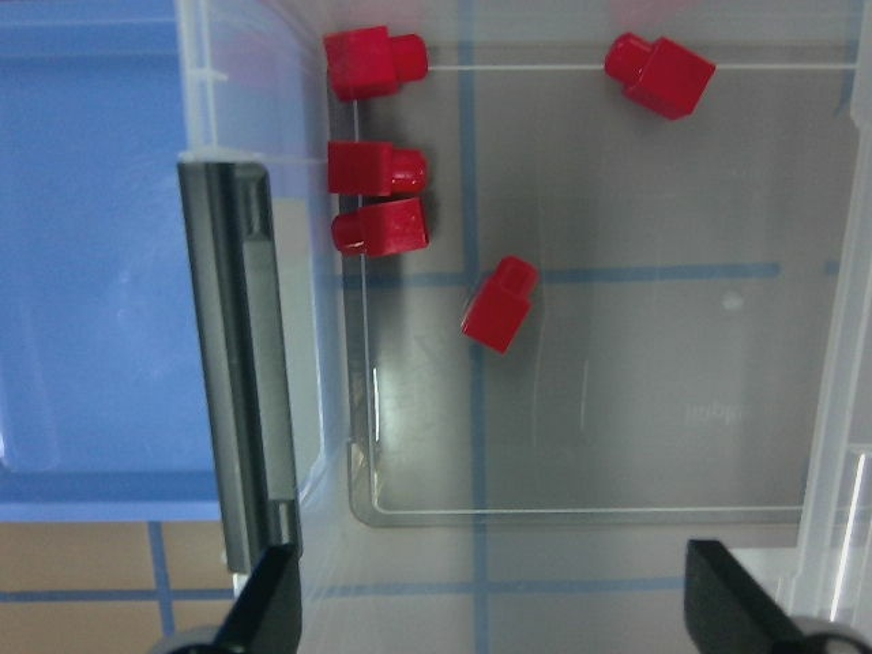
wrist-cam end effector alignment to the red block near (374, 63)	Left: 5cm, up: 18cm.
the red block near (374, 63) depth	35cm.
